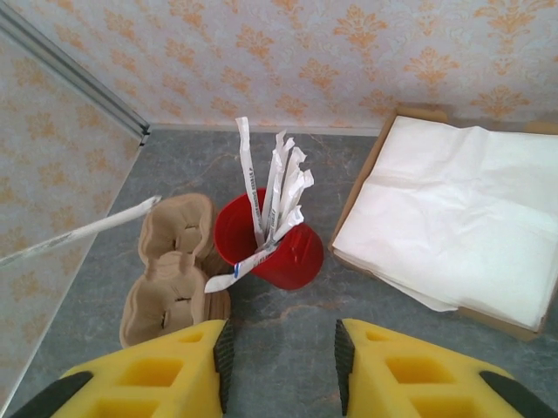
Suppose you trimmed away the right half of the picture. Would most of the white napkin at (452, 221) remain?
No
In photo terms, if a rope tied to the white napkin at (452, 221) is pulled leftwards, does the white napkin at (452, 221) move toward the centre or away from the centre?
Toward the centre
